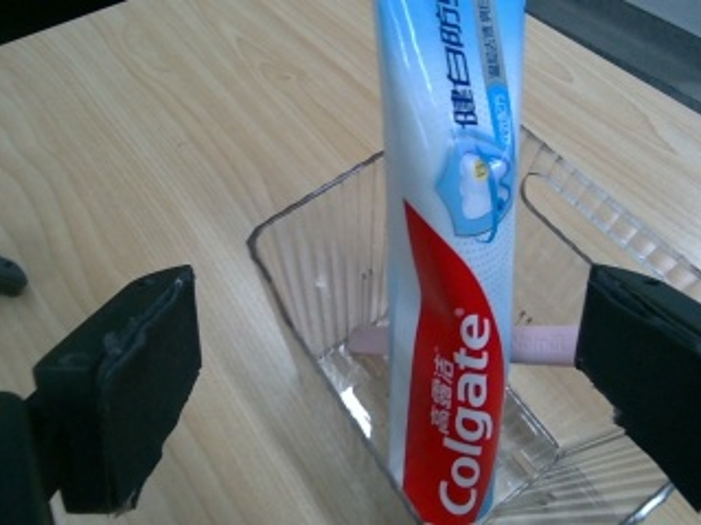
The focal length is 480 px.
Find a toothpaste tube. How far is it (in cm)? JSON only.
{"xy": [450, 40], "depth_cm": 12.7}
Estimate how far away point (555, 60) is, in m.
0.35
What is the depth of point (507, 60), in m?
0.13
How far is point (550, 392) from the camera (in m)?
0.21
